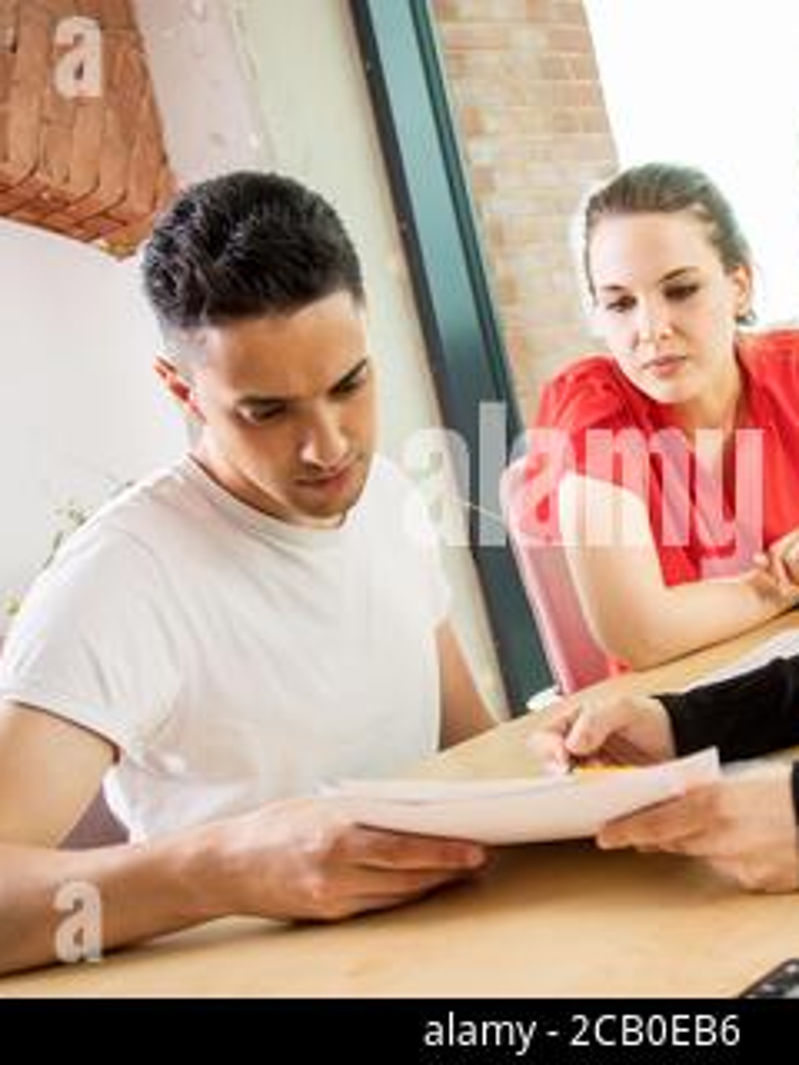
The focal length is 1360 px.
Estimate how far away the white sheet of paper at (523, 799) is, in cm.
83.1
